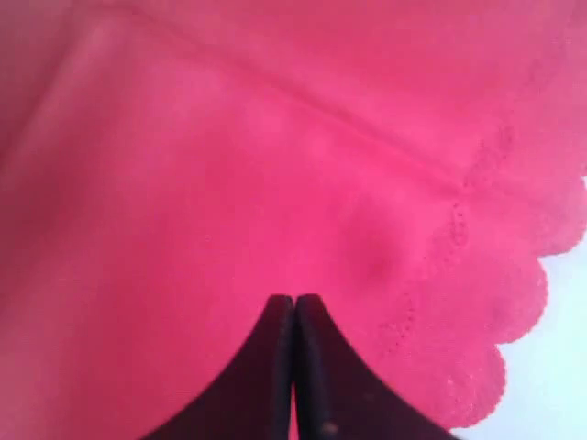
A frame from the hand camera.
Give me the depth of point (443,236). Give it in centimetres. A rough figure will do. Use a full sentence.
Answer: The camera sees point (443,236) at a depth of 17 centimetres.
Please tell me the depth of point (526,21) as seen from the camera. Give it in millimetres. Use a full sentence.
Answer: Measured from the camera, point (526,21) is 173 millimetres away.
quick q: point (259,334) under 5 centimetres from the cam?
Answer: nope
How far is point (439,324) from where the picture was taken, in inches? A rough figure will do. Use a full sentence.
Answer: Seen from the camera, point (439,324) lies at a depth of 7 inches.
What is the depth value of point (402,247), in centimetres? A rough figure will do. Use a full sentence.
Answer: From the lens, point (402,247) is about 17 centimetres away.
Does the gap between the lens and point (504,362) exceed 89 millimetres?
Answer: yep
